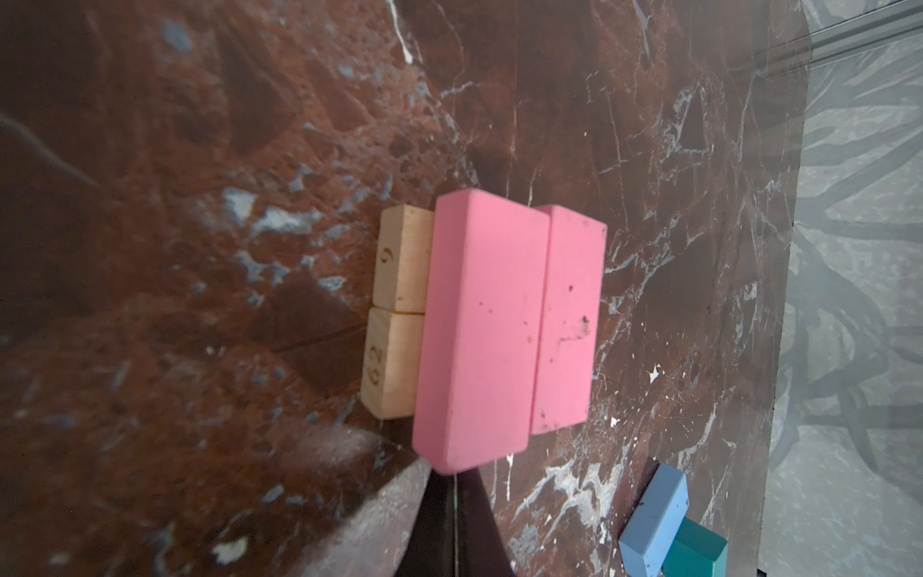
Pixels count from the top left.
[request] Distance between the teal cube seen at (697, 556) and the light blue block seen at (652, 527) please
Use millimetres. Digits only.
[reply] 68
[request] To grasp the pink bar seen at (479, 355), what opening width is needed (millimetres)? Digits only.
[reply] 31
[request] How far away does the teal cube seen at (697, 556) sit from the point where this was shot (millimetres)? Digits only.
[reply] 216
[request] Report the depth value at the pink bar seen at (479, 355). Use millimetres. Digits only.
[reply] 76
